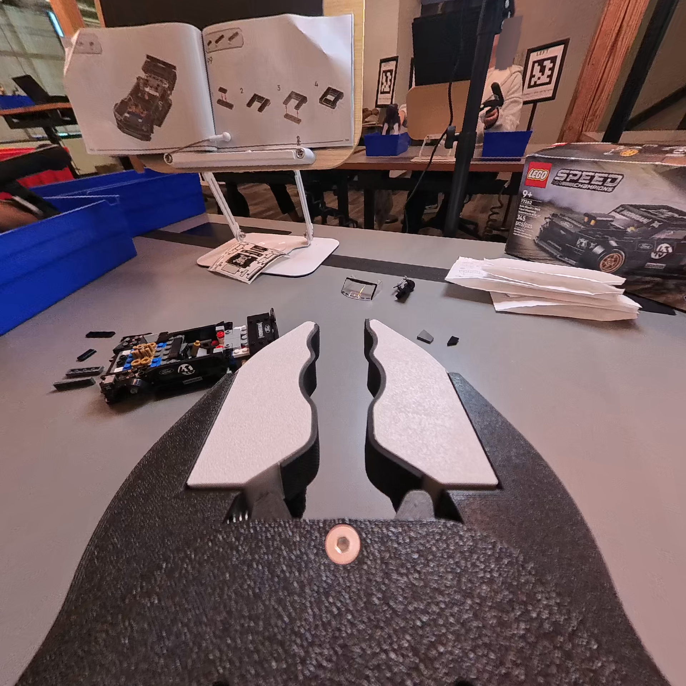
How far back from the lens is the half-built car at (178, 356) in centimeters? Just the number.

26.9

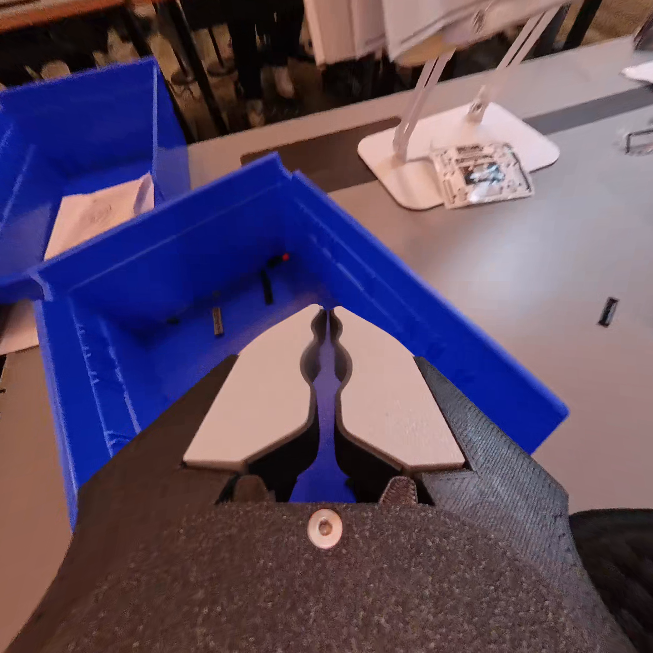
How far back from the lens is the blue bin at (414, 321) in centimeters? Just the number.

19.7

